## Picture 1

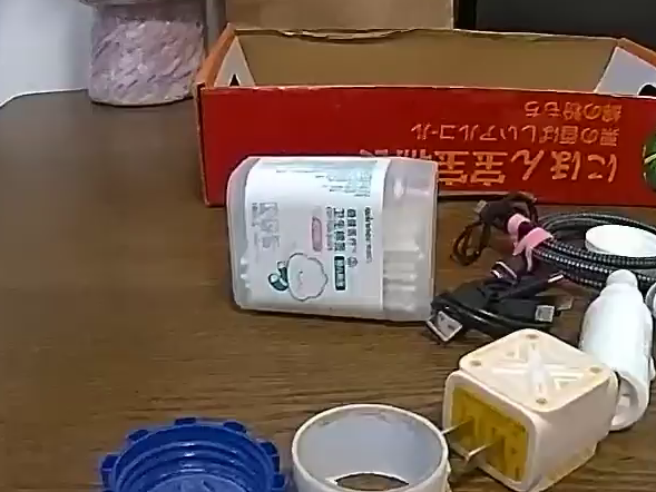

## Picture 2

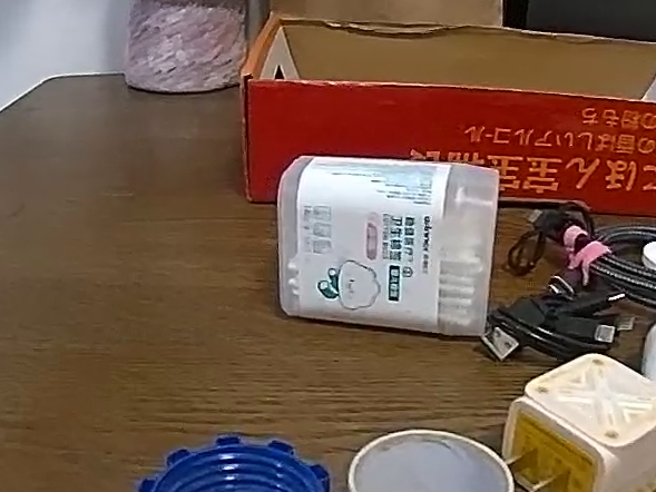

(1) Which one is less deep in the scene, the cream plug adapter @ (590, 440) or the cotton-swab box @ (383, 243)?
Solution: The cream plug adapter.
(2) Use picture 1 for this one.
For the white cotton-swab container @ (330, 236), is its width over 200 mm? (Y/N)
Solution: N.
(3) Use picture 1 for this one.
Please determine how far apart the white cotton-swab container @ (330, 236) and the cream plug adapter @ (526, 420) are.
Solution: 124 mm.
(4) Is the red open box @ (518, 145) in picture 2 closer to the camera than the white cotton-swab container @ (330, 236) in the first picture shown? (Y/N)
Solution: N.
